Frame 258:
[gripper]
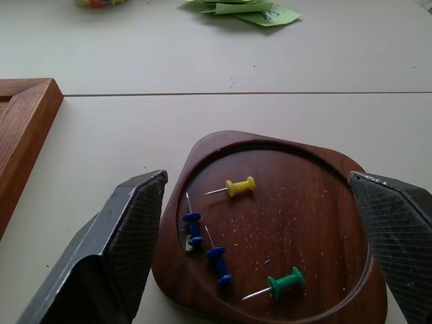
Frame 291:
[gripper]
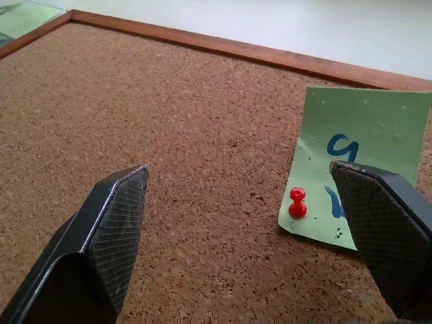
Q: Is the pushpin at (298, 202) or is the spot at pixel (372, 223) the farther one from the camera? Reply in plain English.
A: It would be the pushpin at (298, 202).
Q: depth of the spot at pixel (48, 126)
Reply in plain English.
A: Estimated at 0.172m.
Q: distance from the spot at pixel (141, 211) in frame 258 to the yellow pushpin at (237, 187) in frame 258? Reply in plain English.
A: It's about 0.068m.
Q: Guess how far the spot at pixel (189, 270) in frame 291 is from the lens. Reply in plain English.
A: It's about 0.105m away.
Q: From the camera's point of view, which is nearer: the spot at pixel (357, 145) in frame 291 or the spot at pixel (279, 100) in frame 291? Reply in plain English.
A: The spot at pixel (357, 145) in frame 291 is closer to the camera.
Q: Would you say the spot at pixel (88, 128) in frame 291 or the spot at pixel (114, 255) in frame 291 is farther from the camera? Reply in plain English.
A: That's the spot at pixel (88, 128) in frame 291.
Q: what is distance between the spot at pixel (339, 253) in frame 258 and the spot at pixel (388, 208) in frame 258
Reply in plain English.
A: Roughly 0.048m.
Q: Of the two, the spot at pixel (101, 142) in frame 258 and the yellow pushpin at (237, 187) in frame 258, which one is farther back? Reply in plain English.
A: The spot at pixel (101, 142) in frame 258 is deeper.
